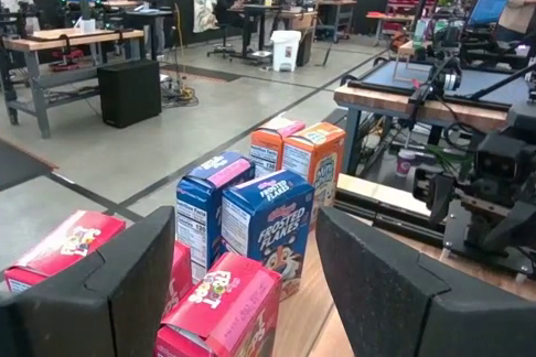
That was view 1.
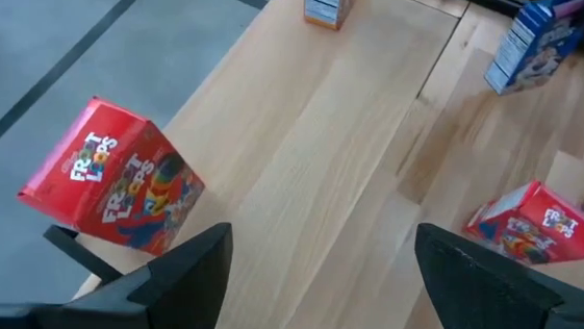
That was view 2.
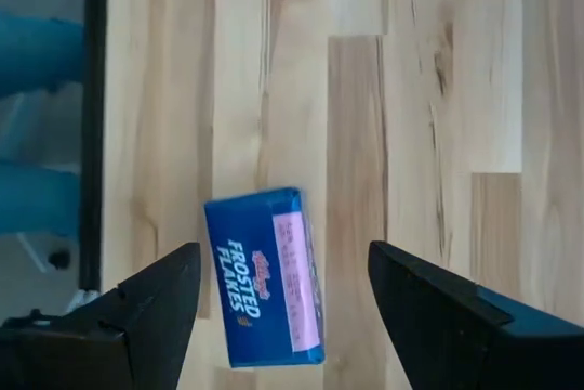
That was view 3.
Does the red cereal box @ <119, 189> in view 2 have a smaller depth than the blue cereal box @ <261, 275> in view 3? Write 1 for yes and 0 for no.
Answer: 0
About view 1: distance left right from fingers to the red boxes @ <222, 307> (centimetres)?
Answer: left 0.8
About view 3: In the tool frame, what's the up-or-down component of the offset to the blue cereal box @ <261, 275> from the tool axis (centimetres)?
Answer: down 2.4
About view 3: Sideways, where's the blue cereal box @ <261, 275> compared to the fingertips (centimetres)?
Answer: left 0.8
